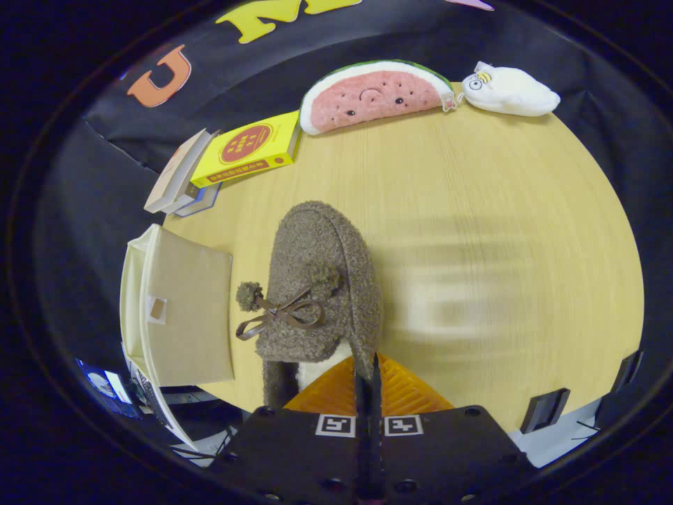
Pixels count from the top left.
### For this image, is the camera closer to the counter at (502,211) or not, when compared with the watermelon-slice plush at (376,95)?
Yes

### How much is the distance from the counter at (502,211) to the yellow book at (249,149)?
Around 49.0 cm

### Report the depth value at the yellow book at (249,149).
Around 41.6 cm

